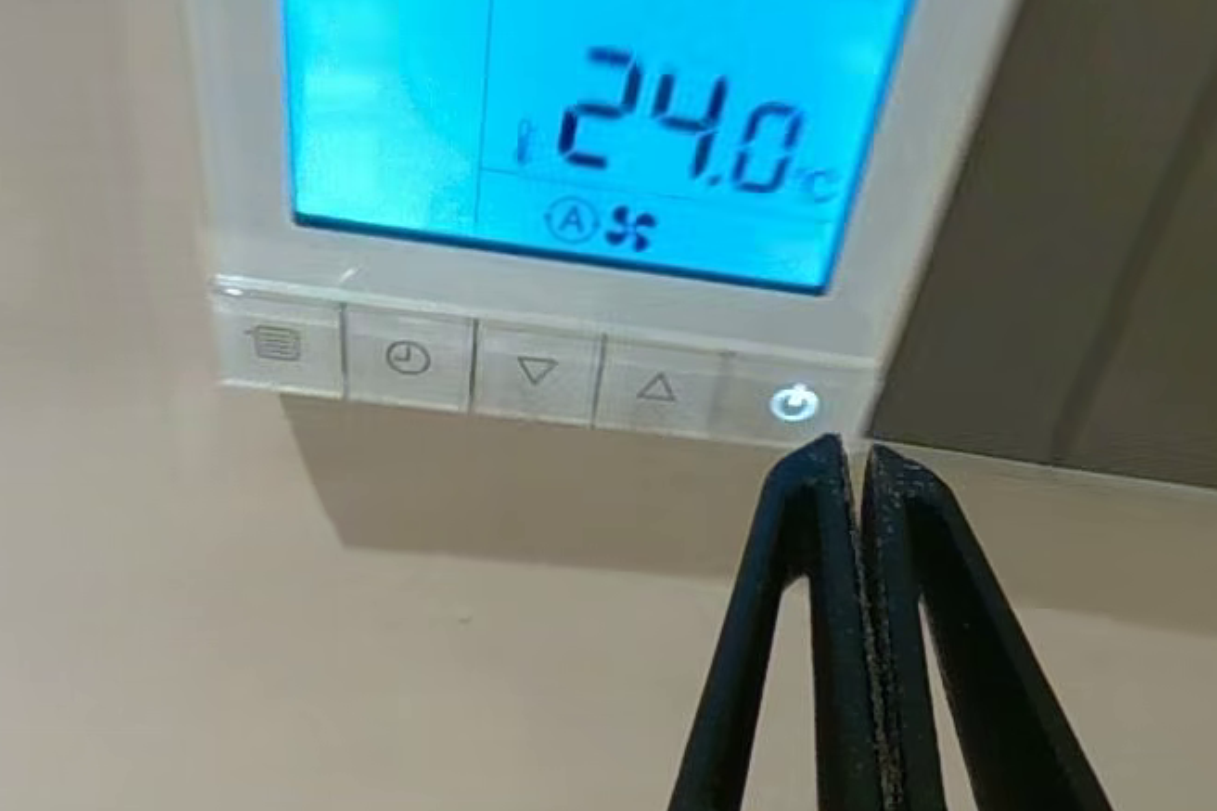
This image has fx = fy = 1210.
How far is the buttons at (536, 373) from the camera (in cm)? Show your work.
Real span ≈ 1.6 cm
Endpoints: (475, 366), (597, 380)
Span in pixels = √((597 - 475)² + (380 - 366)²) = 123 px
Depth = focal length × real span / span in pixels = 1210 × 1.6 / 123 = 15.7 cm
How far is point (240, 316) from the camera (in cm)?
14.7
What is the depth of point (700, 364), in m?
0.157
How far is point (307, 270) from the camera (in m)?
0.144
